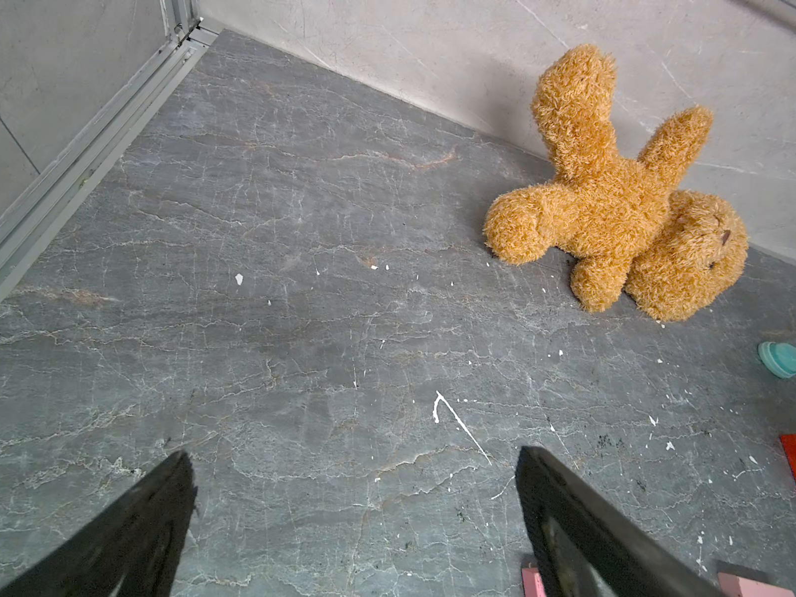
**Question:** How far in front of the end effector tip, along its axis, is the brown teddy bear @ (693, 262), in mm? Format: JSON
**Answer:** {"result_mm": 251}

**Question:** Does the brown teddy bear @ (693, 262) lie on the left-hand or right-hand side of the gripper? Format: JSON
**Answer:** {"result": "right"}

